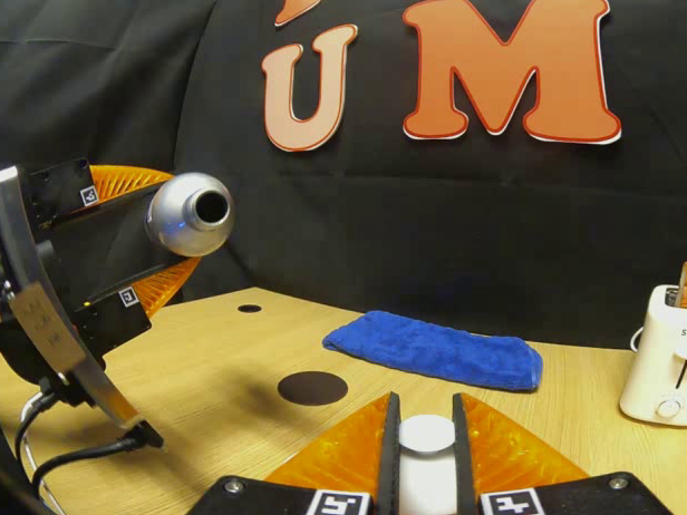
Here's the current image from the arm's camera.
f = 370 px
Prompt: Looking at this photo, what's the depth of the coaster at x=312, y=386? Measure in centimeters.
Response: 49.9 cm

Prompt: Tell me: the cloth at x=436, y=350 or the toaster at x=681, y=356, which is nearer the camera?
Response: the toaster

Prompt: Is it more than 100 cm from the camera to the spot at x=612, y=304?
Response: no

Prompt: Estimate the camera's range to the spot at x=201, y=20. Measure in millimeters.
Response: 1019 mm

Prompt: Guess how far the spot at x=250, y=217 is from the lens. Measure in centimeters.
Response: 98.0 cm

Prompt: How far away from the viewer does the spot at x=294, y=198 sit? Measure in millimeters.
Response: 855 mm

